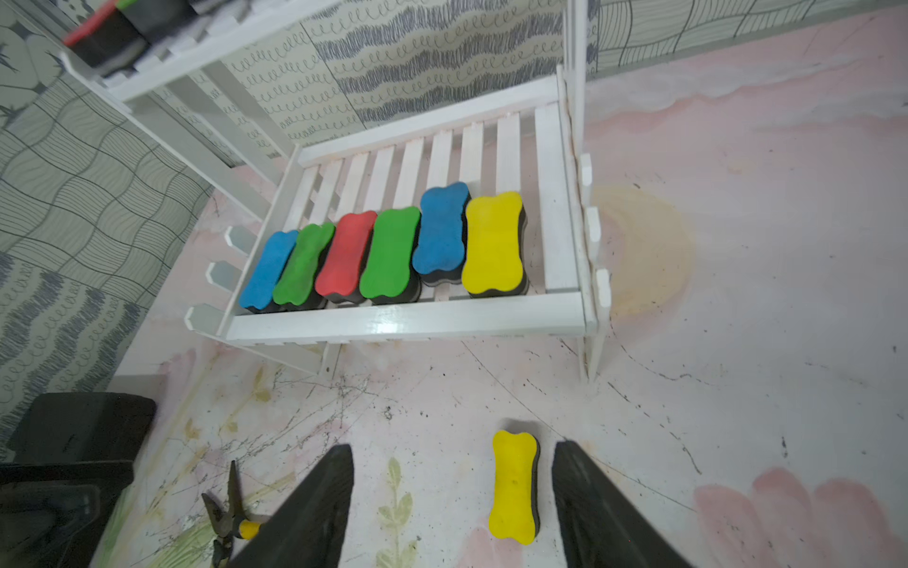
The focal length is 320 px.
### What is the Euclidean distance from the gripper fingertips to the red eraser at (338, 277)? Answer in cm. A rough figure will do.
17 centimetres

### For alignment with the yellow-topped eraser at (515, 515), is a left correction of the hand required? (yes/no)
No

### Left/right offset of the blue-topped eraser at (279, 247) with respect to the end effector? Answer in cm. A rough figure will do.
Left: 15 centimetres

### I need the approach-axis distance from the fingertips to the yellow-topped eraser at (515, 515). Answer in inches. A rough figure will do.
3 inches

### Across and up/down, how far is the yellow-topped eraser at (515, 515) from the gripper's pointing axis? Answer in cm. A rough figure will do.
Right: 5 centimetres, down: 17 centimetres

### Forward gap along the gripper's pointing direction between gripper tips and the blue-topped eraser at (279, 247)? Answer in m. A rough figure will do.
0.20 metres

